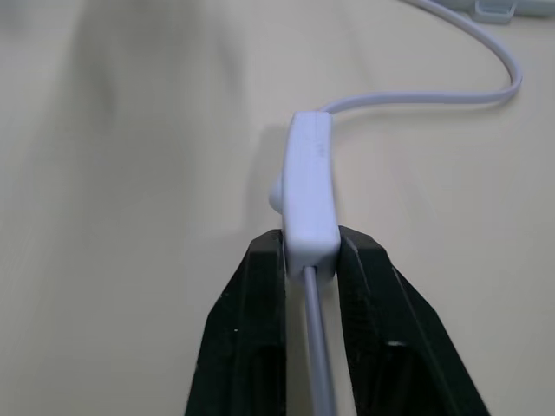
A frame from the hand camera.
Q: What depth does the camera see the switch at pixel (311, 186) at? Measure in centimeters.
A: approx. 9.5 centimeters
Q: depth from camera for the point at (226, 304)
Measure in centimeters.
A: approx. 6.8 centimeters
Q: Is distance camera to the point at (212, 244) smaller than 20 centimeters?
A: yes
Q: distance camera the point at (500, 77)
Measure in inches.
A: approx. 7.3 inches
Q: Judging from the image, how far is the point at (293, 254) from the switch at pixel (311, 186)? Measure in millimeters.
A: approx. 21 millimeters
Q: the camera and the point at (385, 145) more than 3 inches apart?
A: yes
